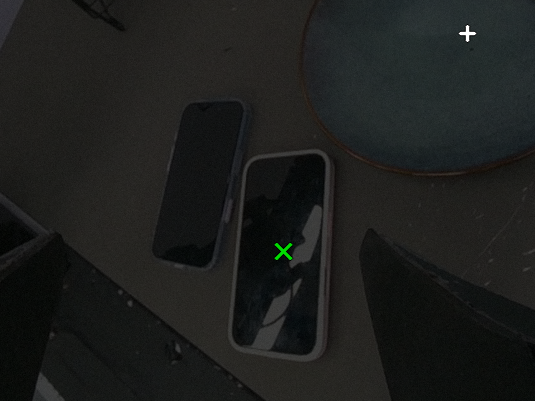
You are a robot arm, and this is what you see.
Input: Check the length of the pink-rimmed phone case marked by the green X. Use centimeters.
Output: 15.0 centimeters.
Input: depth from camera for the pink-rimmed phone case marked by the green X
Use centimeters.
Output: 36.3 centimeters.
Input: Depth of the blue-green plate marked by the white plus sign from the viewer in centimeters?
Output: 33.3 centimeters.
